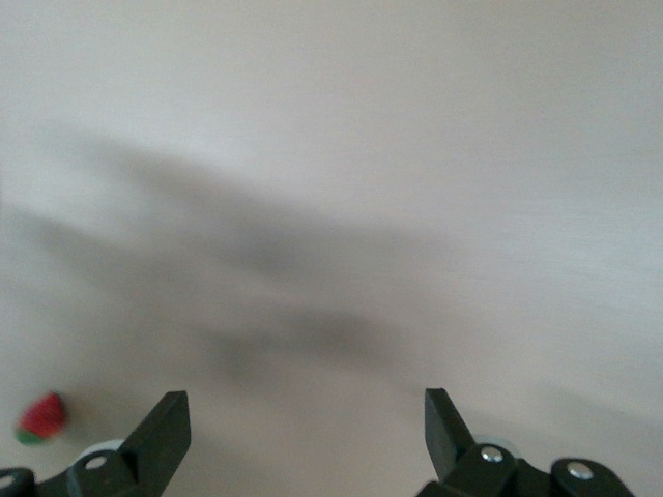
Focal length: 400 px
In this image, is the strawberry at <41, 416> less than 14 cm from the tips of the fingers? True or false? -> False
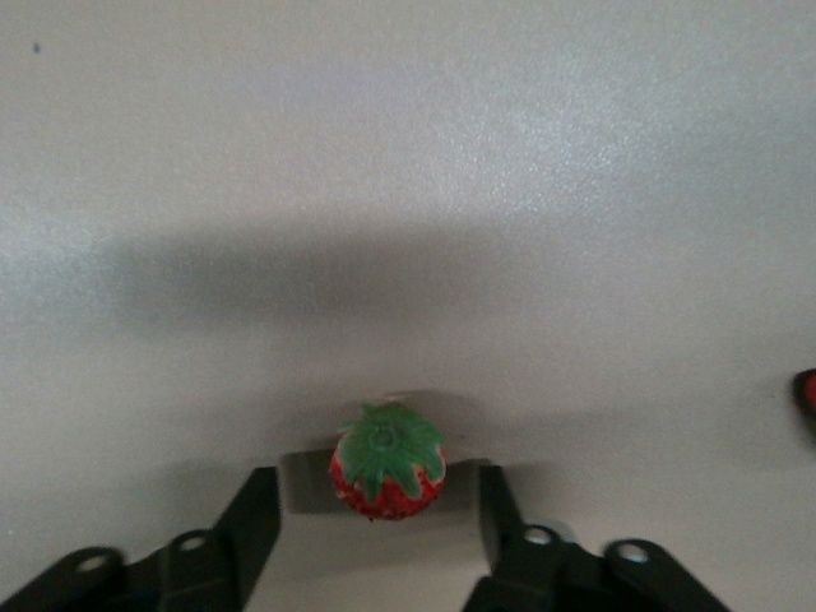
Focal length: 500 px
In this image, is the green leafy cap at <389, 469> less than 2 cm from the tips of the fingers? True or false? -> False
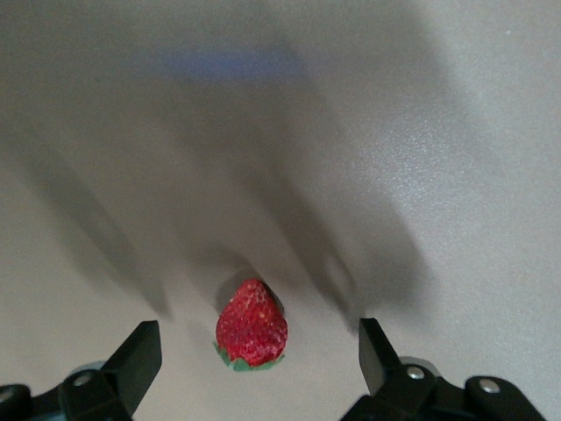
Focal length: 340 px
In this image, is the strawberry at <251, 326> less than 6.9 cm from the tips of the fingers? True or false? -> True
